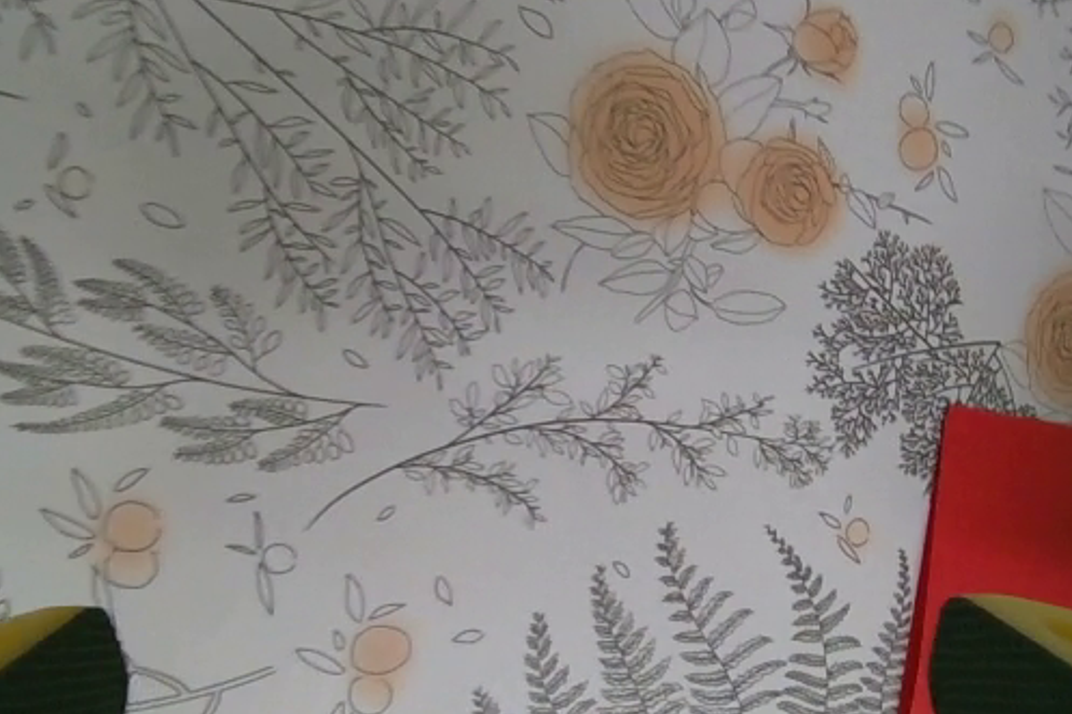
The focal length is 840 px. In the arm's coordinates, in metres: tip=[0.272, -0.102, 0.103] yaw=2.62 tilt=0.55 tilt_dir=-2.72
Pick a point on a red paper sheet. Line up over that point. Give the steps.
Red paper sheet: at (1057, 514)
Spot straight below the gripper: (377, 490)
Gap right in the image: about 0.196 m
Gap up in the image: about -0.024 m
Image right, in the arm's axes = (cos(yaw), sin(yaw)) = (cos(2.62), sin(2.62)) = (-0.867, 0.498)
Image up, in the arm's axes = (-sin(yaw), cos(yaw)) = (-0.498, -0.867)
Move = gap right * image right + gap up * image up = 0.196 * (-0.867, 0.498) + (-0.024) * (-0.498, -0.867) = (-0.158, 0.118) m
Target = tip + move = (0.272, -0.102) + (-0.158, 0.118) = (0.114, 0.016) m
Length of the move = sqrt((-0.158)^2 + 0.118^2) = 0.197 m
Already lined up (within 0.02 m)? 0.197 >= 0.02, so no
